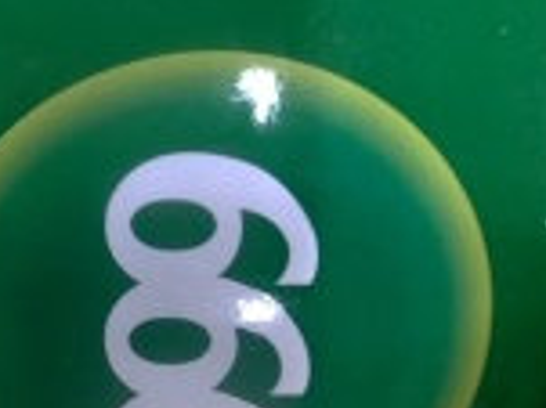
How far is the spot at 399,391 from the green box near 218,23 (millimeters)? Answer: 40 mm.
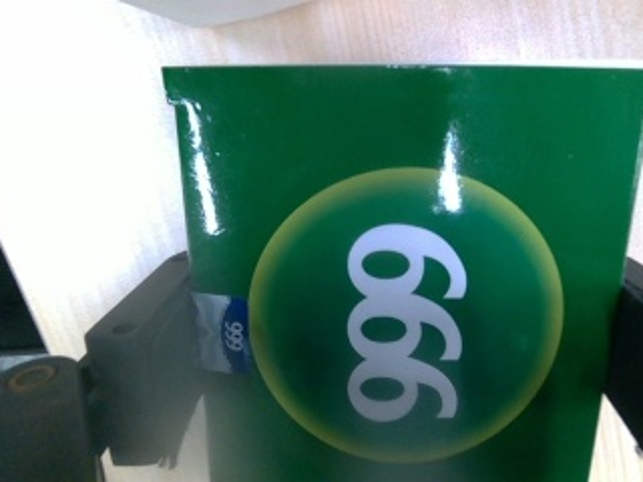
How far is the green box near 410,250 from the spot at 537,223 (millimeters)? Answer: 21 mm.
